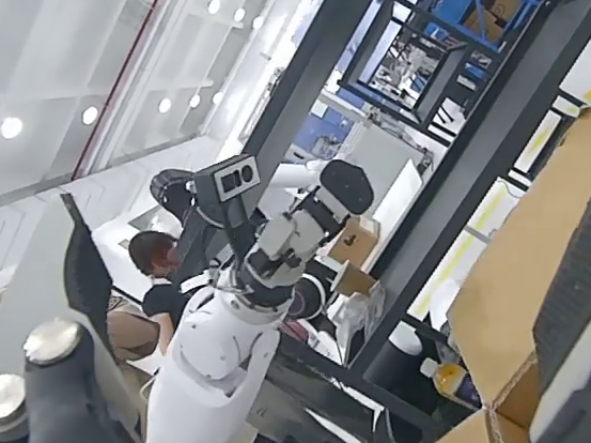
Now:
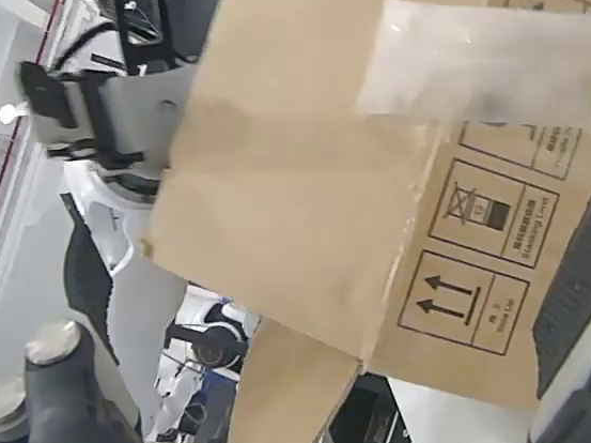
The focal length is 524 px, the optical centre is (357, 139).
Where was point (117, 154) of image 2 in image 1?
out of view
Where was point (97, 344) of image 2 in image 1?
on the gripper
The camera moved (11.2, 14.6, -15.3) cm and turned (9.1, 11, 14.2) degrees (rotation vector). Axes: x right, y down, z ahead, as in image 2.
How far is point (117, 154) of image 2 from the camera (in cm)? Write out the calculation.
In image 1: out of view, so can't triangulate
Depth ≈ 25.8 cm
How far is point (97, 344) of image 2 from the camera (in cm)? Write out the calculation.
In image 1: it moves with the camera, so can't triangulate
Depth ≈ 8.3 cm
